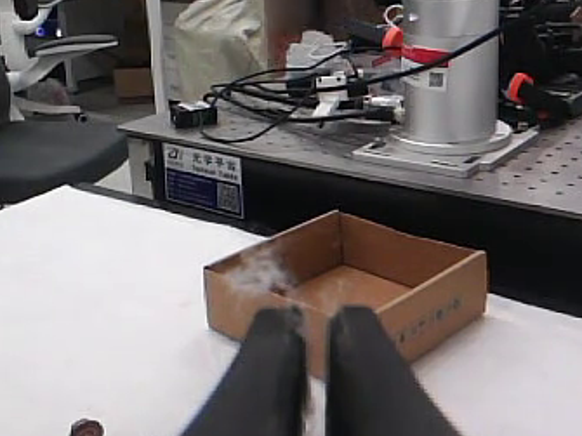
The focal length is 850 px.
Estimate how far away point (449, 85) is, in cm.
84.2
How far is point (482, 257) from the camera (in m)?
0.643
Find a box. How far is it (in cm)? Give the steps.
Location: (431, 303)
Edges: (207, 315), (486, 267)
Span in the image = sqrt((486 - 207)**2 + (315 - 267)**2) = 283 px
Physical span ~ 21.2 cm
Distance = focal length * physical span / span in the image = 850 * 21.2 / 283 = 63.7 cm
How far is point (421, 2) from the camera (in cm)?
83.3
